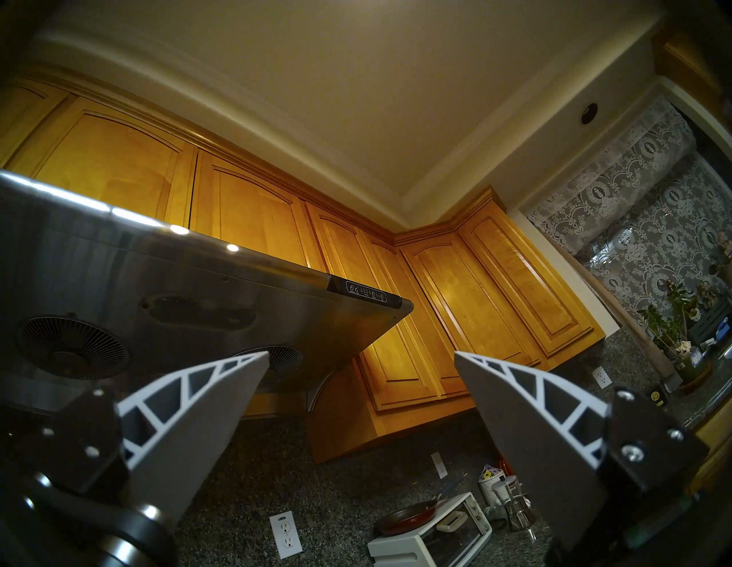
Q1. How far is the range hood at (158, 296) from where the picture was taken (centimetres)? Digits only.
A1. 37.1

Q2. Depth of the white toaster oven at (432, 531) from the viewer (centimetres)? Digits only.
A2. 66.7

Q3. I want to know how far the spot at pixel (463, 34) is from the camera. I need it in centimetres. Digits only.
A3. 108.9

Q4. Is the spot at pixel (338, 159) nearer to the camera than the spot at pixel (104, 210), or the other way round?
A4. spot at pixel (104, 210)

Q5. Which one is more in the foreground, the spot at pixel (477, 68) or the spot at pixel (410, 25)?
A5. spot at pixel (410, 25)

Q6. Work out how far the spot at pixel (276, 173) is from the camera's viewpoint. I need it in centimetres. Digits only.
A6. 111.5

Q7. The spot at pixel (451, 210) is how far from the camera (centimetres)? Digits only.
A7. 173.9

